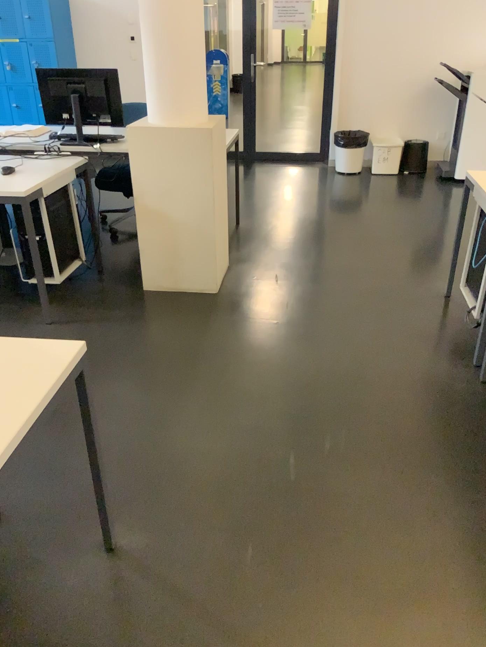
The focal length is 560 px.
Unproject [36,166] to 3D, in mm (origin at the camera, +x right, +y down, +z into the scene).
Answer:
(-1196, -908, 3245)

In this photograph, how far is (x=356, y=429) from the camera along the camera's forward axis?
88.6 inches

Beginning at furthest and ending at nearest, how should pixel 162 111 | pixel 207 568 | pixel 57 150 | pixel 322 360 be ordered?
pixel 57 150
pixel 162 111
pixel 322 360
pixel 207 568

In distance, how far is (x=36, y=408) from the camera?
118cm

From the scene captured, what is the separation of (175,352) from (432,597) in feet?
5.28

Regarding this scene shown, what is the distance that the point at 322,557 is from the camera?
1.71 meters

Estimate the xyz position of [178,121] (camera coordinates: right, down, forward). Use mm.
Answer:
(-348, -1082, 3003)

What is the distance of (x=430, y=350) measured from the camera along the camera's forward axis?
9.10 ft

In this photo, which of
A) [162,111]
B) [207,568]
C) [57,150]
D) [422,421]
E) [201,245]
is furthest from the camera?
[57,150]

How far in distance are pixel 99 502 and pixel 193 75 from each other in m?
2.24

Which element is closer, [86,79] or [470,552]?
[470,552]

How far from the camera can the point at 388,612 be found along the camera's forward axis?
61.1 inches

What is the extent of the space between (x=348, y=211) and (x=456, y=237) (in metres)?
1.89

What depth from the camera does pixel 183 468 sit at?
6.77 ft

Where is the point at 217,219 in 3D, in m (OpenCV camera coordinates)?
(-0.15, -0.62, 3.33)

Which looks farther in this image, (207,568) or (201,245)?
(201,245)

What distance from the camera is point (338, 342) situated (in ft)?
9.39

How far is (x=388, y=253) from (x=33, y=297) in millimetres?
2398

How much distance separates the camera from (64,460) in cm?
211

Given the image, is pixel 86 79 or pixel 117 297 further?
pixel 86 79

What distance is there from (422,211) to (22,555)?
4291mm

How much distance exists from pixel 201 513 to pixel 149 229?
1859mm

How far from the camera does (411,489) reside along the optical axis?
1957 millimetres
